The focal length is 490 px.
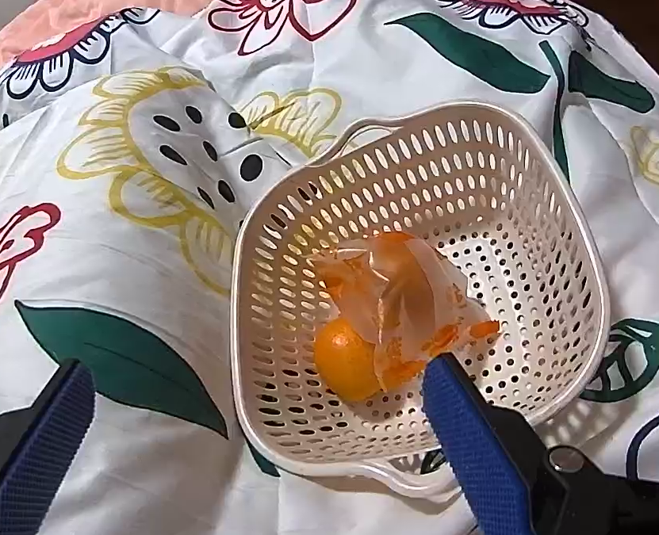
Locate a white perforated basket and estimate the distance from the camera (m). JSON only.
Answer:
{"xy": [549, 191], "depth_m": 0.200}

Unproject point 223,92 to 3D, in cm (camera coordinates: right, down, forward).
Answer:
(-9.6, -16.1, 42.2)

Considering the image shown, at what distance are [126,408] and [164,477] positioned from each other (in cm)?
2.9

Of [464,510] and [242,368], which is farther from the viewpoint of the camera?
[242,368]

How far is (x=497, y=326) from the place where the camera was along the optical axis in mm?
240

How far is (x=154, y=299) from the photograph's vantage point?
0.21 m

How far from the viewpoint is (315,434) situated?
227mm

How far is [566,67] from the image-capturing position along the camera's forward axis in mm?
313

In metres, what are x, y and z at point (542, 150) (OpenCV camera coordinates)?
(0.095, -0.049, 0.198)

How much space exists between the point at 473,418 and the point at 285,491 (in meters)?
0.11

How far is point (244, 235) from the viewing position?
10.17 inches

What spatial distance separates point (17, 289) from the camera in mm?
192

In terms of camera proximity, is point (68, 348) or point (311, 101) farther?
point (311, 101)

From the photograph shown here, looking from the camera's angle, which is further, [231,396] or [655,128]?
[655,128]

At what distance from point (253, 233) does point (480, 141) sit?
0.431ft

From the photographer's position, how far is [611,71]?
382 millimetres

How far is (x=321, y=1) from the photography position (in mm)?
417

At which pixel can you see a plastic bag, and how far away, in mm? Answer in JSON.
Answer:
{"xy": [402, 298], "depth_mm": 219}

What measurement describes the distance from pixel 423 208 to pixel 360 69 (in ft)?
0.54
